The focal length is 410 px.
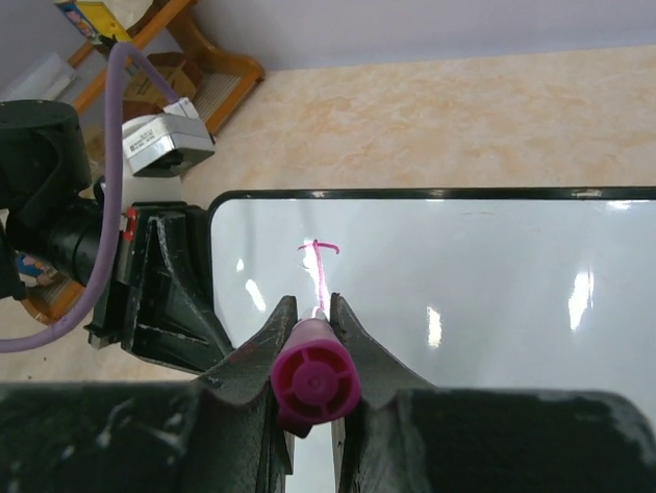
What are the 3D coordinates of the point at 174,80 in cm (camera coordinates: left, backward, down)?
(24.3, -64.1, -26.2)

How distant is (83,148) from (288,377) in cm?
28.0

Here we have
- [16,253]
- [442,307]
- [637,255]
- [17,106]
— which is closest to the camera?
[637,255]

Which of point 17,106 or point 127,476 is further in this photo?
point 17,106

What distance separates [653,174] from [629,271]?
268 millimetres

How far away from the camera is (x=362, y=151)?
51.2 centimetres

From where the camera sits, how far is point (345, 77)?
0.600 meters

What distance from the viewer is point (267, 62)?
0.688 meters

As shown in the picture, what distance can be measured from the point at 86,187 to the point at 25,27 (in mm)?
426

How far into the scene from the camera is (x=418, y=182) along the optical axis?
45.6cm

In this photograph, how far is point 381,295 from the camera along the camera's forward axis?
0.222 meters

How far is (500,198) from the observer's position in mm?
191

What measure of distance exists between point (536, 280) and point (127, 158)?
23.8cm

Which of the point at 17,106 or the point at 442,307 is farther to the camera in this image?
the point at 17,106

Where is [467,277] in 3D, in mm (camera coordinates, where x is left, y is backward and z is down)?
(-68, -199, 15)

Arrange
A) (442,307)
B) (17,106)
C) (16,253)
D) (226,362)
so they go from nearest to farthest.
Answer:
(226,362)
(442,307)
(17,106)
(16,253)

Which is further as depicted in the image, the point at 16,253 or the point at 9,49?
the point at 9,49

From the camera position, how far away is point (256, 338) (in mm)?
105

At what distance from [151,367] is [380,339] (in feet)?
1.133

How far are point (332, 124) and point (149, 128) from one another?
347 millimetres

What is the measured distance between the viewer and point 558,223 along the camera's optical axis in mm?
179

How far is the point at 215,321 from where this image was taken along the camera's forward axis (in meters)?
0.267

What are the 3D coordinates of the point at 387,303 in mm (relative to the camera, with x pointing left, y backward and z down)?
(-32, -220, 31)
